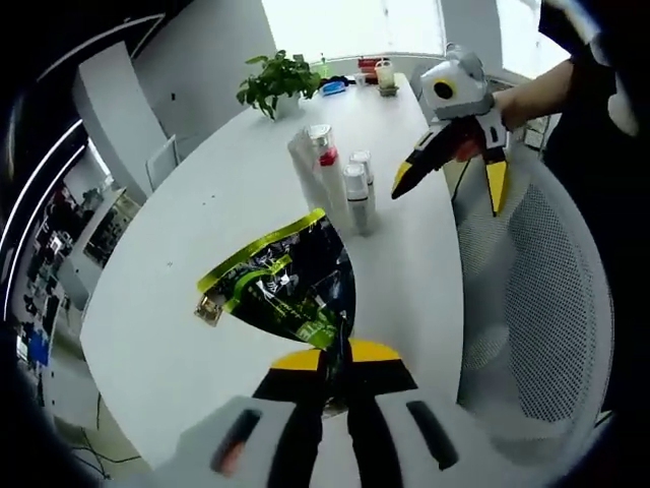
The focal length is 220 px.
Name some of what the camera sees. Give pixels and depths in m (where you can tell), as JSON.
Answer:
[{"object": "white tube", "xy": [305, 168], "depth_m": 0.227}, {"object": "potted plant", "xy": [272, 81], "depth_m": 0.695}, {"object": "red-collared pump bottle", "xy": [326, 163], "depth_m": 0.281}, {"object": "white table", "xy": [203, 203], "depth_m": 0.539}, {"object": "mesh chair", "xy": [528, 295]}]

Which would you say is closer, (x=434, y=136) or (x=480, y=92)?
(x=480, y=92)

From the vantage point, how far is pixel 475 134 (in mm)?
201

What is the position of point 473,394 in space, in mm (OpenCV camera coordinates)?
(176, 185, 165)

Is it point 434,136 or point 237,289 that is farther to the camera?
point 434,136

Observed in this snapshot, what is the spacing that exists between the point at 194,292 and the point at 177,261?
13.0 cm

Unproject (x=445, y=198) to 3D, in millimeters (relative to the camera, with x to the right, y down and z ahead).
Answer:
(221, -84, 360)

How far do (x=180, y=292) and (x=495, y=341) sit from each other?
549 mm

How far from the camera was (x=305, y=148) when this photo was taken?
224mm

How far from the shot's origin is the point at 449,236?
1.018ft

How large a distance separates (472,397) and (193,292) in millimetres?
487

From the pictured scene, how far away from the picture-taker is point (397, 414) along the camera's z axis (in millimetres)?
46

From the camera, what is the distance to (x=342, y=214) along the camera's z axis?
1.159 feet

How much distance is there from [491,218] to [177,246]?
682mm

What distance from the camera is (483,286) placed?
253mm

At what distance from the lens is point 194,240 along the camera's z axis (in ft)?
1.466

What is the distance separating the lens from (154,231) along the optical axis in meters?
0.538

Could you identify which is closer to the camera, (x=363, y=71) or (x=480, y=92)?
(x=480, y=92)
